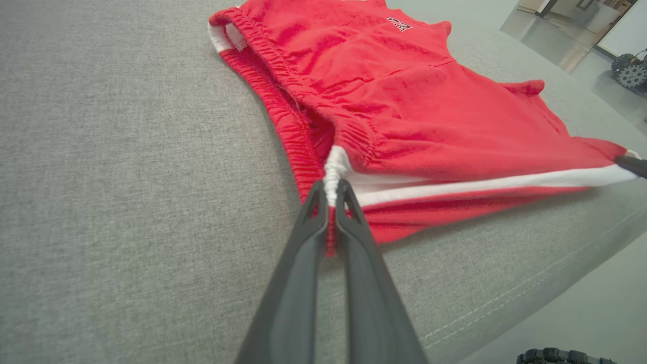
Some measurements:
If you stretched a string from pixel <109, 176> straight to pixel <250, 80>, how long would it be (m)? 0.106
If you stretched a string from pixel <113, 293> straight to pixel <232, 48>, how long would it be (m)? 0.179
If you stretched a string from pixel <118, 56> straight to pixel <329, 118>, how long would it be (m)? 0.162
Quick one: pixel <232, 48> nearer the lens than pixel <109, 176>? No
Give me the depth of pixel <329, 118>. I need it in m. 0.141
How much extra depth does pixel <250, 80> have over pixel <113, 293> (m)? 0.081
